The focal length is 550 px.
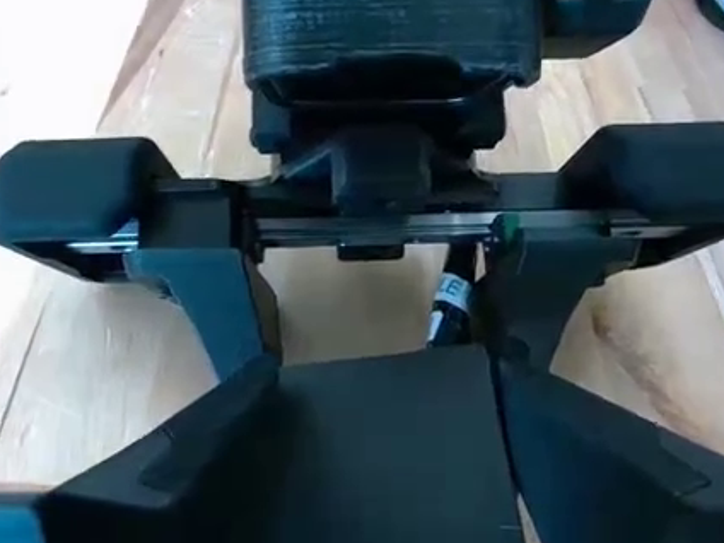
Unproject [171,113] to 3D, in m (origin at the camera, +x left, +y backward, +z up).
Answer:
(0.086, -0.248, 0.071)

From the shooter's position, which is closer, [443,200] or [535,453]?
[535,453]

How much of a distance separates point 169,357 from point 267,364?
0.300 feet

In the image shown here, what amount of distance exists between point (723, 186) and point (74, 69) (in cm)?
26.7

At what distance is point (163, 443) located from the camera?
6.8 cm

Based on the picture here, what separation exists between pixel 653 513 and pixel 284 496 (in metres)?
0.052

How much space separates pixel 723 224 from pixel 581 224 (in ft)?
0.108

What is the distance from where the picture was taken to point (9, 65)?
0.841 ft

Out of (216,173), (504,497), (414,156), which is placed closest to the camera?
(504,497)

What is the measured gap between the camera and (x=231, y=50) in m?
0.275

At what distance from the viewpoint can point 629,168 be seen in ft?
0.435

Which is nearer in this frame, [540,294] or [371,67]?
[371,67]

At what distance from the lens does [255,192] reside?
5.56 inches

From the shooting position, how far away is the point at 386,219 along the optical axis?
0.142 meters

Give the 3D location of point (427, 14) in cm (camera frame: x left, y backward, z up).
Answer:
(-1.1, -9.6, 4.4)

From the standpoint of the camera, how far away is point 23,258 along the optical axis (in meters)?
0.197

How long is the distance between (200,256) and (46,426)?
0.084m

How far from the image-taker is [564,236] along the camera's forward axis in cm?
13.4

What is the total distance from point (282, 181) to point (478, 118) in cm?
5.0

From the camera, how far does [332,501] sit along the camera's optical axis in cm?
8.6

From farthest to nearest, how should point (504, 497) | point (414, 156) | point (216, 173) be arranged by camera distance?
point (216, 173), point (414, 156), point (504, 497)

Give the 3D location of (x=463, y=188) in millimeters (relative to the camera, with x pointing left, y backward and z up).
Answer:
(-26, -143, 21)

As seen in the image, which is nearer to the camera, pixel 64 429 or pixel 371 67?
pixel 371 67
